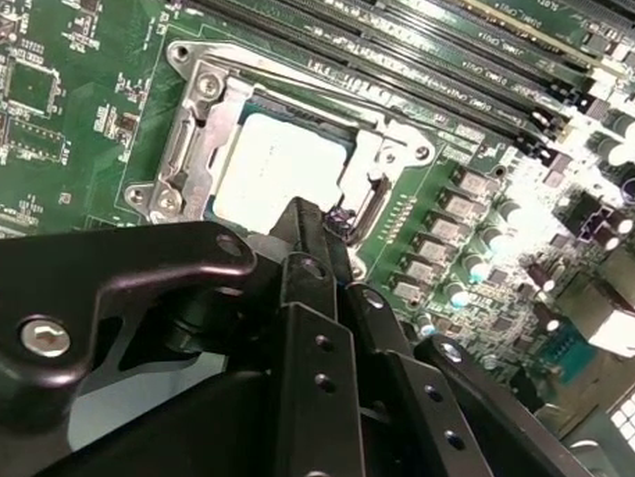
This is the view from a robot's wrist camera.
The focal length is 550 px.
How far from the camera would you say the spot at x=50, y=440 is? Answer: About 6.5cm from the camera.
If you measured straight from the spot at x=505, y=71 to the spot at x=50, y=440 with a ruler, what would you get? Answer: Straight line: 18.4cm.
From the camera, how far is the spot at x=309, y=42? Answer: 18.6cm or so.
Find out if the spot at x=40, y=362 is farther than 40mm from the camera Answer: Yes.
